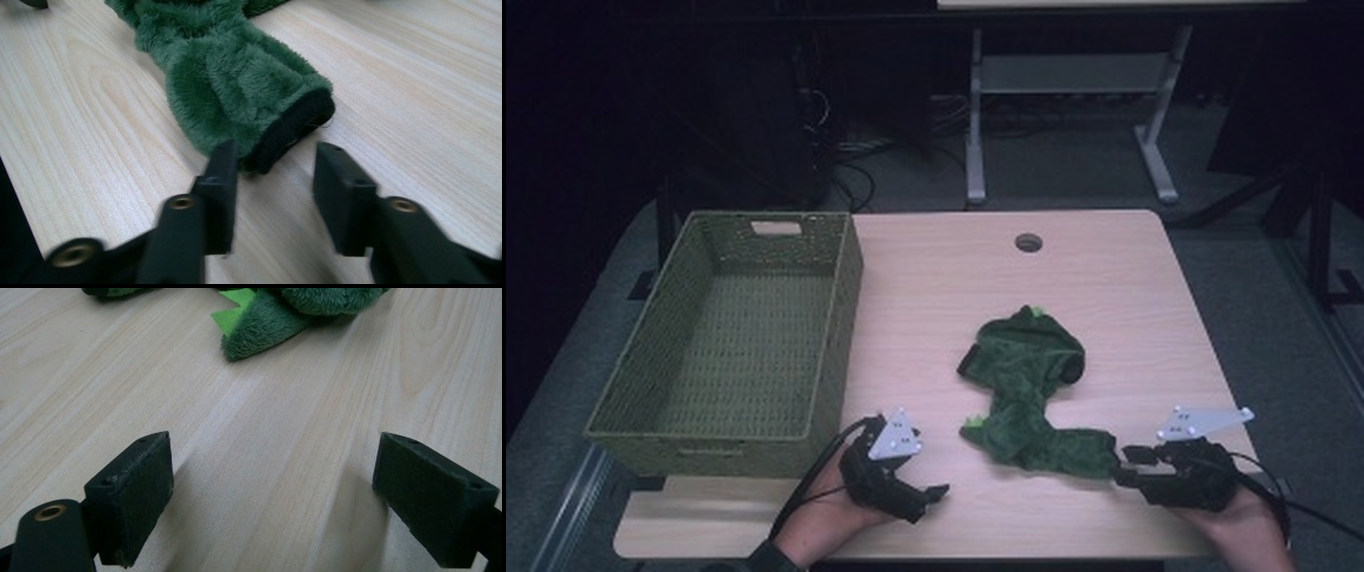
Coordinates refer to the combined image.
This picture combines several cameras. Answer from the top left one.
how long the black cuff at <292, 129> in real life ~4.2 cm
Tell me the distance between the camera and the black cuff at <292, 129>. ~9.5 cm
